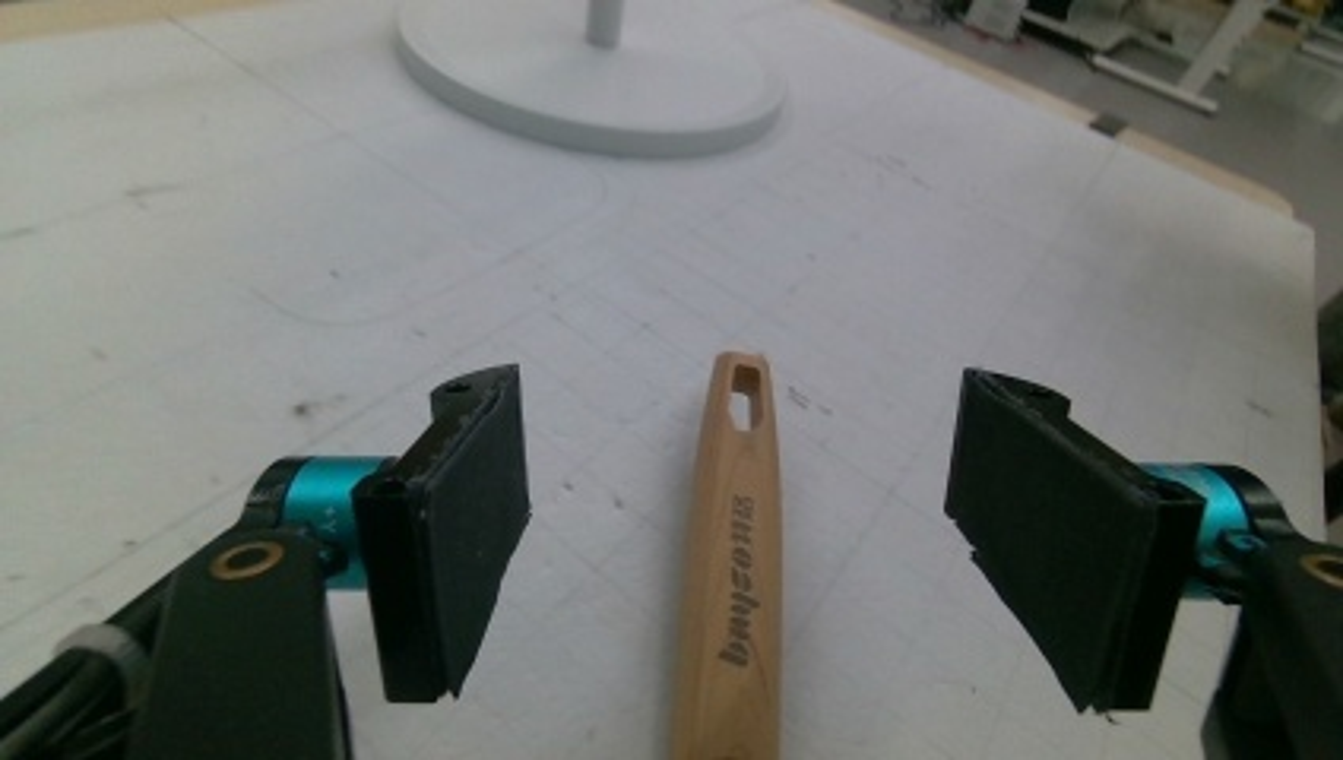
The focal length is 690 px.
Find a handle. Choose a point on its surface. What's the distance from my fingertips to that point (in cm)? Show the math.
Where the fingertips would meet: at (730, 425), depth ≈ 11.4 cm
Handle: at (730, 571), depth ≈ 15.2 cm
Ahead = object depth − fingertip depth = 15.2 − 11.4 = 3.8 cm
Right of the fingertips ≈ 0.3 cm
Down from the fingertips ≈ 3.5 cm
Total distance = √(ahead² + right² + down²) = √(3.8² + 0.3² + 3.5²) = 5.2 cm
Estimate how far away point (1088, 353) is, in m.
0.28
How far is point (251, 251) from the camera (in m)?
0.23
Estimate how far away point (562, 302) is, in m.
0.24
